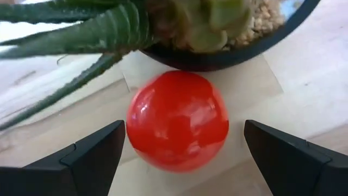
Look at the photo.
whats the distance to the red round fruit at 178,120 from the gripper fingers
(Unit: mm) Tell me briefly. The separation between the fingertips and the red round fruit at 178,120 measures 33 mm.
